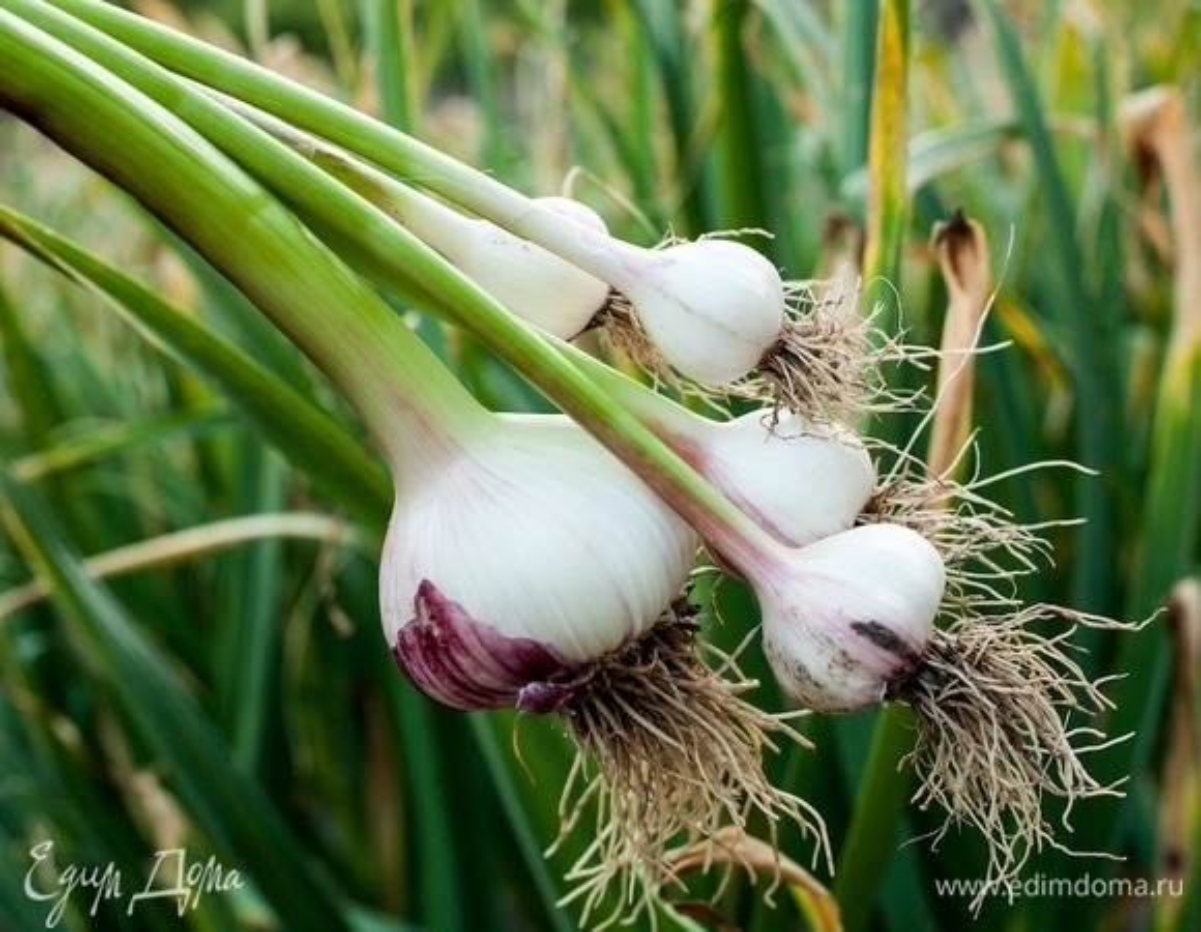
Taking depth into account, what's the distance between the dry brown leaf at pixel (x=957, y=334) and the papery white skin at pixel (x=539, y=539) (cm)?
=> 19.0
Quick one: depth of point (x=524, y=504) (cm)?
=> 43.9
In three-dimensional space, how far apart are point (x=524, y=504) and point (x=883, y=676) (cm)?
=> 7.7
